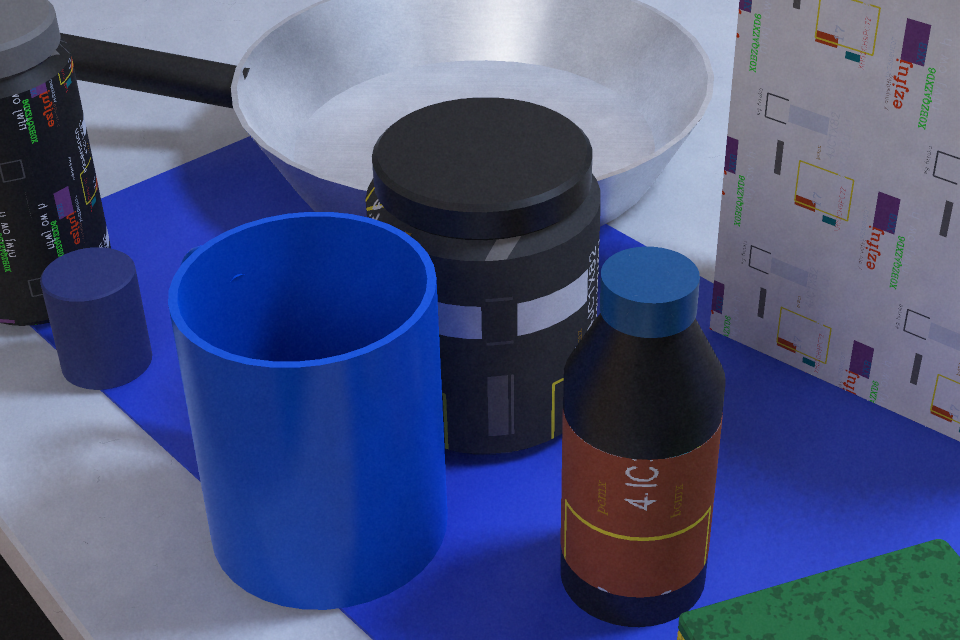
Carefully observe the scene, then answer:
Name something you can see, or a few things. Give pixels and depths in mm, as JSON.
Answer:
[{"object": "mug", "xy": [318, 433], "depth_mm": 469}, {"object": "pan", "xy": [431, 56], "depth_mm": 837}]

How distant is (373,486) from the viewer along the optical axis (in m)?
0.49

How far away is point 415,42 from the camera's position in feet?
2.73

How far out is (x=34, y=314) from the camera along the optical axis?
644mm

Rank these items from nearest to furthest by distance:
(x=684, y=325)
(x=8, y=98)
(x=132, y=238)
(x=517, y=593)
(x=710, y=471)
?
(x=684, y=325) < (x=710, y=471) < (x=517, y=593) < (x=8, y=98) < (x=132, y=238)

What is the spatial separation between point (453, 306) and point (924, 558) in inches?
7.16

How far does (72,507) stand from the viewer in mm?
564

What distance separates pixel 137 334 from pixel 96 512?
85 mm

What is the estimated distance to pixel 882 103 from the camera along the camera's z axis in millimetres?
529

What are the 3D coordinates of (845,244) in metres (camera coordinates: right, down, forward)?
(0.141, -0.029, 0.570)

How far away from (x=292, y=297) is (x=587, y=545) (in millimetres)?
141

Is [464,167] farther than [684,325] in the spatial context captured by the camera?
Yes

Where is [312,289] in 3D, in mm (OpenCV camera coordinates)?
(-61, -11, 539)

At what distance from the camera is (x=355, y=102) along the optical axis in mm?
803

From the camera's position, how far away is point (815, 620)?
18.40 inches

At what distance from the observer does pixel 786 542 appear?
0.54 metres

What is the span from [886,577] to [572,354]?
0.412ft

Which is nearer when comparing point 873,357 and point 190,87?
point 873,357
